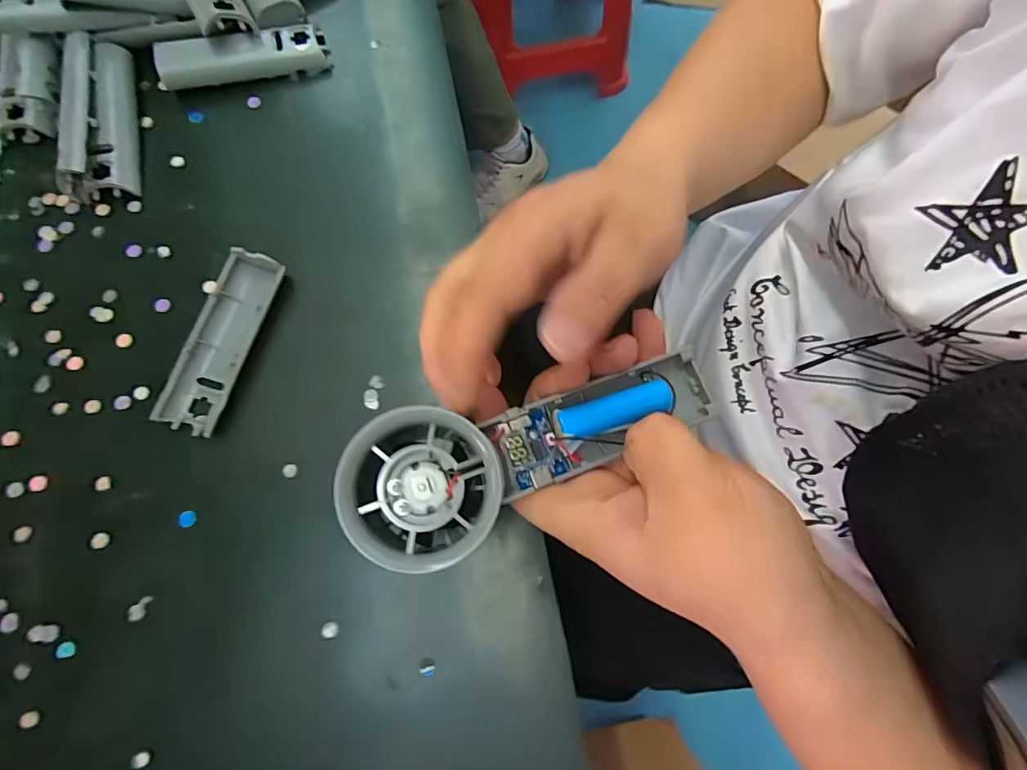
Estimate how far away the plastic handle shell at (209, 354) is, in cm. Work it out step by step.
Opposite edges: (260, 253), (176, 430)
True size: about 11.2 cm
Apparent size = sqrt((260 - 176)^2 + (430 - 253)^2) = 196 px
Focal length: about 500 px
Depth = focal length * true size / apparent size = 500 * 11.2 / 196 = 28.6 cm
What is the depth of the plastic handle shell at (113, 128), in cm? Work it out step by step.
Opposite edges: (116, 45), (115, 189)
True size: about 9.2 cm
Apparent size = sqrt((116 - 115)^2 + (189 - 45)^2) = 144 px
Depth = focal length * true size / apparent size = 500 * 9.2 / 144 = 31.9 cm
